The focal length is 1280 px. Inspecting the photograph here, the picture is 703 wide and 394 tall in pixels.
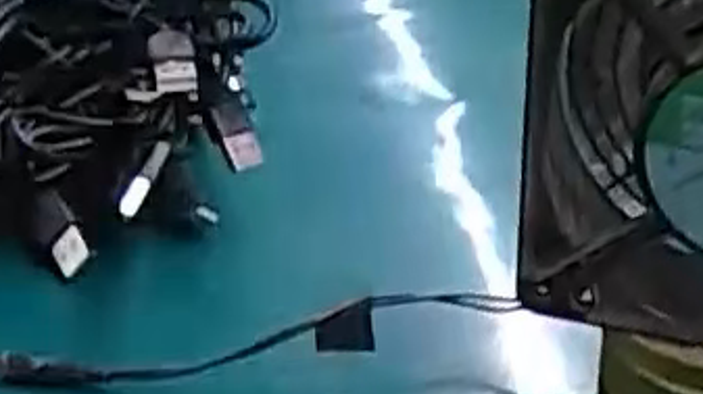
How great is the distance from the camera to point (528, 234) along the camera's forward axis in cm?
33.0

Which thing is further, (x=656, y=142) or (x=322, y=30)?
(x=322, y=30)

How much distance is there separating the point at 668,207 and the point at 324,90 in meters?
0.224

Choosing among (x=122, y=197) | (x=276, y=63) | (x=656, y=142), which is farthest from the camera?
(x=276, y=63)

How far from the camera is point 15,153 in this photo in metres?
0.411

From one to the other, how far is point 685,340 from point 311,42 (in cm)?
26.7

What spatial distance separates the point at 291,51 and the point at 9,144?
0.152 m

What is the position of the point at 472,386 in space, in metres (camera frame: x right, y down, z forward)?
(0.036, 0.057, 0.381)

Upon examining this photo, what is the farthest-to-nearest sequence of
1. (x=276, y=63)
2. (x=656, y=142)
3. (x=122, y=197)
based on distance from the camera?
(x=276, y=63) → (x=122, y=197) → (x=656, y=142)

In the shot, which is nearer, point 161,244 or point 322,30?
point 161,244

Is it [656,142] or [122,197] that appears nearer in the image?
[656,142]

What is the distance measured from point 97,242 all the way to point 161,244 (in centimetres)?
2.1

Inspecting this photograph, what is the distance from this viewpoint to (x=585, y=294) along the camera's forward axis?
13.28 inches

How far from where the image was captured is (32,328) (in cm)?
41.0

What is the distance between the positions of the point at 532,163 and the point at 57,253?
168 mm

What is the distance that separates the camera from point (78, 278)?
16.36 inches

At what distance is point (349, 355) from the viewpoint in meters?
0.374

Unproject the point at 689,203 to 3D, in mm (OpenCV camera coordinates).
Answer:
(83, 2, 309)

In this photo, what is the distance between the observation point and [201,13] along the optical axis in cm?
42.8

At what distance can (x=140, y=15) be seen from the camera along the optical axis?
422 mm

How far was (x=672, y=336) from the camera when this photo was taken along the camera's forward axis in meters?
0.331

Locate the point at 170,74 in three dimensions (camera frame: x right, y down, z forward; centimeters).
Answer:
(-5.4, -3.7, 39.4)
